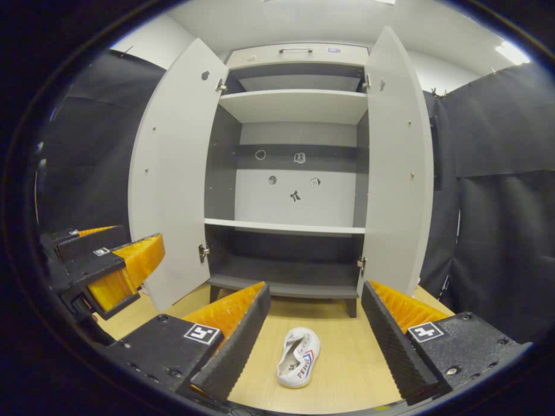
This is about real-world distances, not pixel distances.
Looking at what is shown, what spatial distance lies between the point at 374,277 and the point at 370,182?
26.1 cm

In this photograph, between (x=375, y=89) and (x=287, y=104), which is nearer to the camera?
(x=375, y=89)

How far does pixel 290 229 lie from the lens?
48.2 centimetres

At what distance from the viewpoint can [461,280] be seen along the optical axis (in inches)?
24.75

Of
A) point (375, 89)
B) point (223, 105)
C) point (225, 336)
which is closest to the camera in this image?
point (225, 336)

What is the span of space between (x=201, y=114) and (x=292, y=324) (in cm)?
72.2

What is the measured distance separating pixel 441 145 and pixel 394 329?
47.12 inches

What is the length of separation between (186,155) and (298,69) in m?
0.507

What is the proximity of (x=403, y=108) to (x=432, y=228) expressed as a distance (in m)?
0.900

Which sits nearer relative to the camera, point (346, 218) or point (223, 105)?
point (223, 105)

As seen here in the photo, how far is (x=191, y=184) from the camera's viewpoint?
0.468 meters

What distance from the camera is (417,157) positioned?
207mm

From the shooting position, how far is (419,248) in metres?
0.198

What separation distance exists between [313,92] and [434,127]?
2.864 ft

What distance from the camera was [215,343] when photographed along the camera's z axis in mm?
65

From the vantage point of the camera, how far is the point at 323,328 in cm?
43.2

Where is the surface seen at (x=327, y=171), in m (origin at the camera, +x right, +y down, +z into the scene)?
(0.191, -0.164, 0.717)

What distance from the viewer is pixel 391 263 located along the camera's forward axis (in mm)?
276

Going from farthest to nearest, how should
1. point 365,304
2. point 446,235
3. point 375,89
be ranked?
point 446,235 → point 375,89 → point 365,304

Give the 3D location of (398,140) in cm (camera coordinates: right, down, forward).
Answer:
(20.4, -13.7, 26.5)

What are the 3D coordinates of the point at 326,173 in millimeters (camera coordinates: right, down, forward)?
(189, -153, 718)

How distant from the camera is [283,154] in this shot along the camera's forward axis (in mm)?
747

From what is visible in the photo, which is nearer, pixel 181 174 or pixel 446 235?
pixel 181 174
